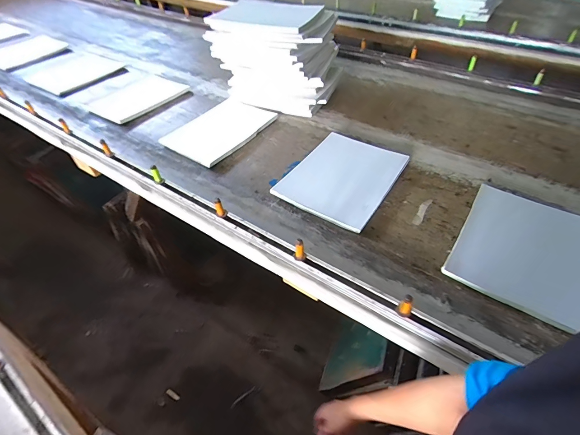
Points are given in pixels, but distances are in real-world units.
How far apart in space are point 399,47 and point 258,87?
984 millimetres

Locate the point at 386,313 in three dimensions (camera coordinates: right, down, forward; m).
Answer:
(0.150, 0.149, 0.510)

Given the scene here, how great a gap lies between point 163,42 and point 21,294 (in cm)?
136.5

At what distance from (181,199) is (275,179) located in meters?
0.216

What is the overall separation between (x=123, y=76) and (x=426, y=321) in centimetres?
126.9

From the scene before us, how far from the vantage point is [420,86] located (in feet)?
3.555

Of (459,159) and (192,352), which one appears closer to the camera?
(459,159)

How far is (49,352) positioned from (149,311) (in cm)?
40.8

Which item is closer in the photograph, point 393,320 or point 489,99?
point 393,320

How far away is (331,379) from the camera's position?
1.220 m

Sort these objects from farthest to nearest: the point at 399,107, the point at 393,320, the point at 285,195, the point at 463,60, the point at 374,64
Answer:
1. the point at 463,60
2. the point at 374,64
3. the point at 399,107
4. the point at 285,195
5. the point at 393,320

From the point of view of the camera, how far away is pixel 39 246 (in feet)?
5.929

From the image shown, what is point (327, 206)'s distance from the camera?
68.0 cm

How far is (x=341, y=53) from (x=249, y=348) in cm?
125.2

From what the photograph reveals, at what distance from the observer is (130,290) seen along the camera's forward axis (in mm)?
1605

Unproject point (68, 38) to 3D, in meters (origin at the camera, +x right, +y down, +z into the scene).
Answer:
(-1.001, -0.812, 1.525)

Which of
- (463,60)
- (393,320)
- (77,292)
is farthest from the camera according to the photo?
(77,292)

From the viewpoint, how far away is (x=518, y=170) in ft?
2.540

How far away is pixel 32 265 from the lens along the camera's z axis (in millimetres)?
1741

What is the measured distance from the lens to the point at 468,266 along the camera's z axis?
1.862 ft

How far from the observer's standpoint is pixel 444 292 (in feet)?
1.811

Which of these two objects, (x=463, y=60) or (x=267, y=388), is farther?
(x=463, y=60)

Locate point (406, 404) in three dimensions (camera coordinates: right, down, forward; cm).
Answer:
(15.4, 24.8, 43.5)
